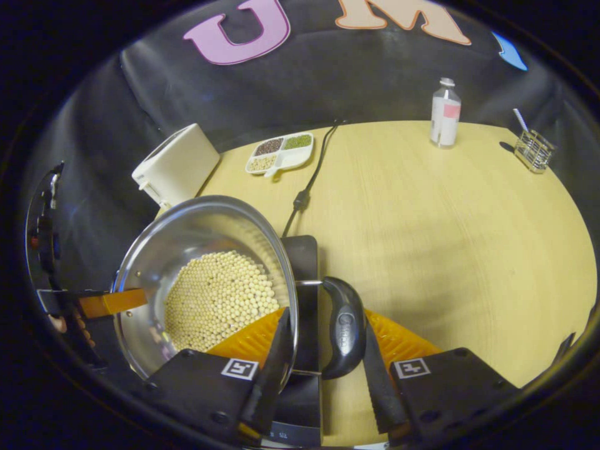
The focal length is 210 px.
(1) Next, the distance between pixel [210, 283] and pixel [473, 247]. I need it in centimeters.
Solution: They're about 35.4 cm apart.
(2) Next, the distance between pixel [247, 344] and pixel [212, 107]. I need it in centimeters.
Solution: They're about 64.5 cm apart.
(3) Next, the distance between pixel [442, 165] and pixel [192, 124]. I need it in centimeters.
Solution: They're about 70.6 cm apart.
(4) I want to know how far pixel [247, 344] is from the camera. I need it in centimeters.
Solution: Depth: 9.2 cm.
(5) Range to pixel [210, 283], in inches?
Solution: It's roughly 8.5 in from the lens.
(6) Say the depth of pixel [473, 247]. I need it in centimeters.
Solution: Roughly 20.5 cm.
